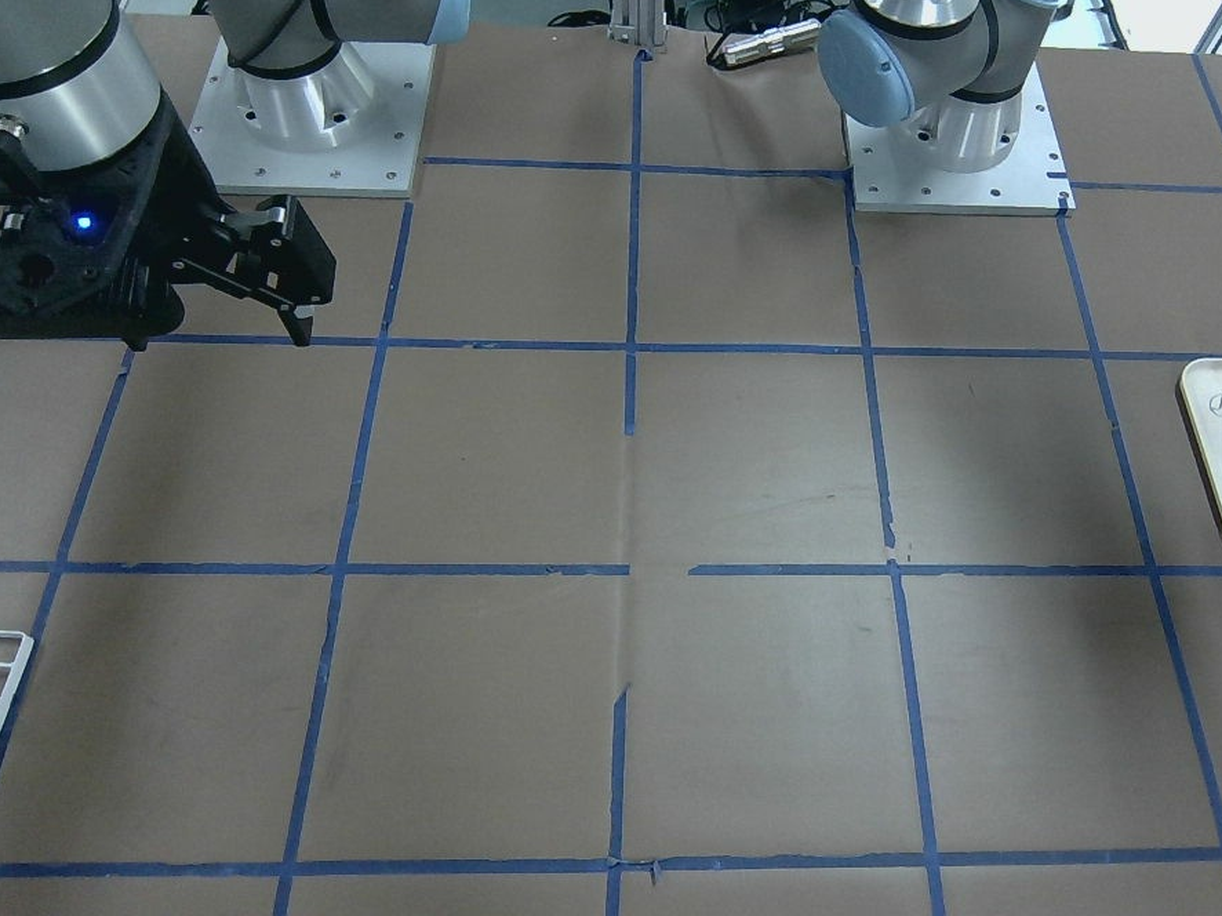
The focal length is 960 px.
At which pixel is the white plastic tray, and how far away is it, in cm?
(1215, 392), 97.6 cm
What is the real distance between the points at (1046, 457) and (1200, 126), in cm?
52.8
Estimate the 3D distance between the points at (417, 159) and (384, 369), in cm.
27.7
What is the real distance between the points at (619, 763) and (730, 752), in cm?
8.9
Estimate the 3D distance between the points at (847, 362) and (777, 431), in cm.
11.2
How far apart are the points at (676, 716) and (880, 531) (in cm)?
25.0
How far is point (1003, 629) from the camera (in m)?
0.837
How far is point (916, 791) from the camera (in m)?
0.771
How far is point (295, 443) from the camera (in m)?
0.901
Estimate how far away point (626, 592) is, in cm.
84.1
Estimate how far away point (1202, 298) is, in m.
1.035
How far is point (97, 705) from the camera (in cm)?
77.5
